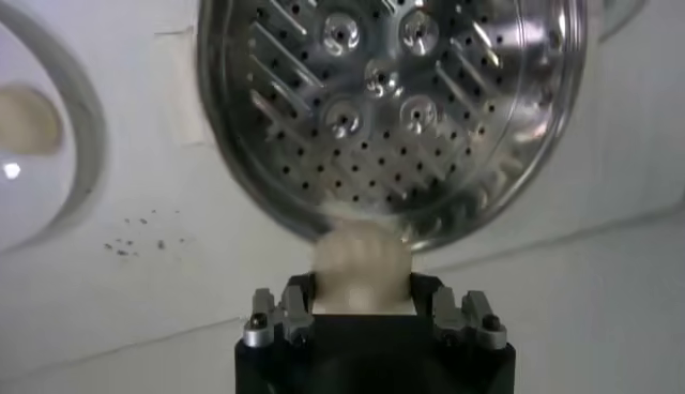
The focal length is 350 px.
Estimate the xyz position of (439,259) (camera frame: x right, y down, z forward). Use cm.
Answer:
(14.5, 9.5, 54.6)

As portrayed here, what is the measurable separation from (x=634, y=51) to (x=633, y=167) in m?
0.169

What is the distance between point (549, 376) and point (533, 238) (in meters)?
0.215

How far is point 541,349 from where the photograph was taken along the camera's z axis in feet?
1.447

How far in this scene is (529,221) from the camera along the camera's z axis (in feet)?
1.776

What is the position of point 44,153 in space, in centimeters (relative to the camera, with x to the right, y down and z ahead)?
(-36.4, -5.4, 41.8)

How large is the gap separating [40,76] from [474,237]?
592 mm

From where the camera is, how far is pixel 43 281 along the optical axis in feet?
1.569

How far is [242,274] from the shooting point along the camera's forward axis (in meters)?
0.508

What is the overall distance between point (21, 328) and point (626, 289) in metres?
0.897

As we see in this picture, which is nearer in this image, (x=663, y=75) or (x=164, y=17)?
(x=164, y=17)

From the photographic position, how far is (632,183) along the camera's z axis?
538 millimetres

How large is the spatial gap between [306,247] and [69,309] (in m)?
0.351

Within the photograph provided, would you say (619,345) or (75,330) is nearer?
(619,345)

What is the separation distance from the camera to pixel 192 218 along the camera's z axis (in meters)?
0.474

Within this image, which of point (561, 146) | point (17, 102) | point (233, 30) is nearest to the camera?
point (233, 30)

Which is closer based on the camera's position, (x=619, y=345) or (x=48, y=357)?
(x=619, y=345)

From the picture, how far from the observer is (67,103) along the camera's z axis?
411 mm

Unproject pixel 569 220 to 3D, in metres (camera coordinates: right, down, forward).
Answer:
(0.353, 0.034, 0.549)

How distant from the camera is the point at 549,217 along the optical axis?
1.782ft

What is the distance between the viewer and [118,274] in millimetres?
487

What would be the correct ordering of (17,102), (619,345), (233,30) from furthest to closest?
(619,345) > (17,102) > (233,30)

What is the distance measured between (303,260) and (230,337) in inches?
5.89
